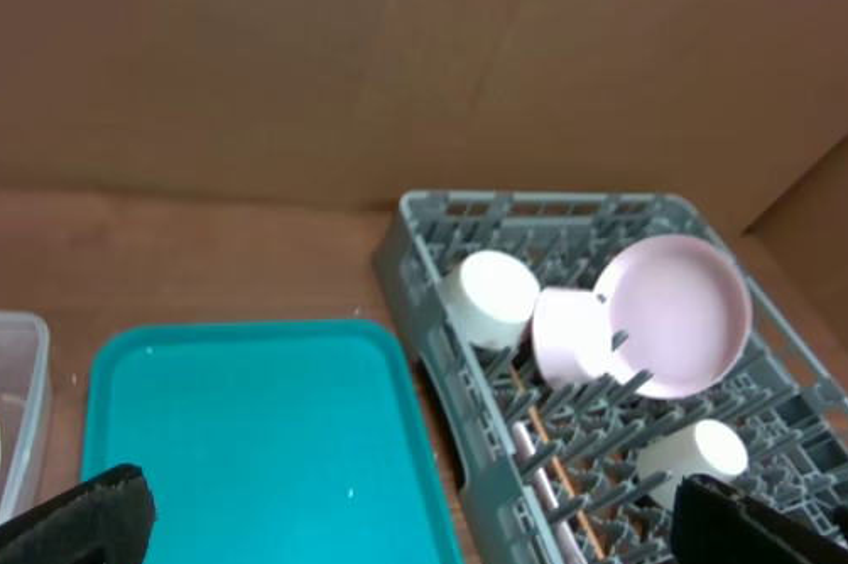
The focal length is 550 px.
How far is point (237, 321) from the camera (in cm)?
58.3
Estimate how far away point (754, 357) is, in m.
0.711
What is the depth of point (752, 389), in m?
0.706
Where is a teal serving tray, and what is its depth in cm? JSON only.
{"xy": [262, 436], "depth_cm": 51.2}
